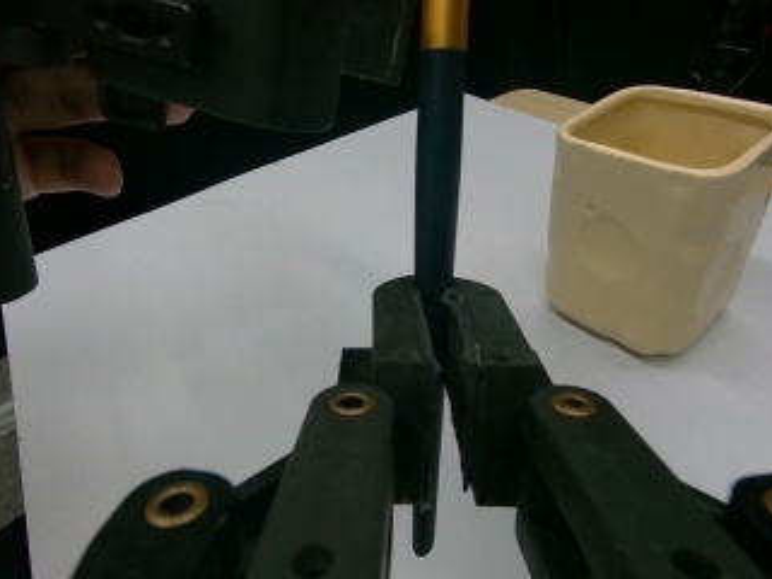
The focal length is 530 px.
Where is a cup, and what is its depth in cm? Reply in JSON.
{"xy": [676, 184], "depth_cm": 20.5}
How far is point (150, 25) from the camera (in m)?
0.072
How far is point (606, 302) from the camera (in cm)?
26.2
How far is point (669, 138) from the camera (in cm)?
27.4
